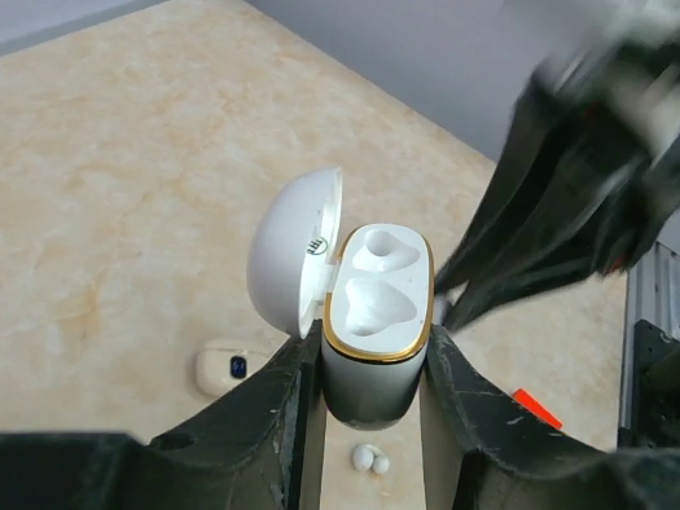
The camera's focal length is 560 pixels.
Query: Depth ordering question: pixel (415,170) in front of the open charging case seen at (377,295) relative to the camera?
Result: No.
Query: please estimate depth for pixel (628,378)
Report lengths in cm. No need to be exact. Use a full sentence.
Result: The range from the camera to pixel (628,378) is 59 centimeters.
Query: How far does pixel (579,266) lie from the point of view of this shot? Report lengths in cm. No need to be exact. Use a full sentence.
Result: Measured from the camera, pixel (579,266) is 26 centimeters away.
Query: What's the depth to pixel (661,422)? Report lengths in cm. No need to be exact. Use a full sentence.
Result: Judging by eye, pixel (661,422) is 55 centimeters from the camera.
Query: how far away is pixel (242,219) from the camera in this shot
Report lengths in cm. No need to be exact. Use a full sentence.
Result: From the lens, pixel (242,219) is about 53 centimeters away.
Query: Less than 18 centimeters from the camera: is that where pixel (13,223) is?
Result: No.
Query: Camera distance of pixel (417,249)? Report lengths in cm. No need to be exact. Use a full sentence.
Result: In camera coordinates, pixel (417,249) has a depth of 13 centimeters.
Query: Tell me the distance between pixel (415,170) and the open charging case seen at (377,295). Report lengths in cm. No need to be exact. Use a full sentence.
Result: Pixel (415,170) and the open charging case seen at (377,295) sit about 60 centimeters from each other.
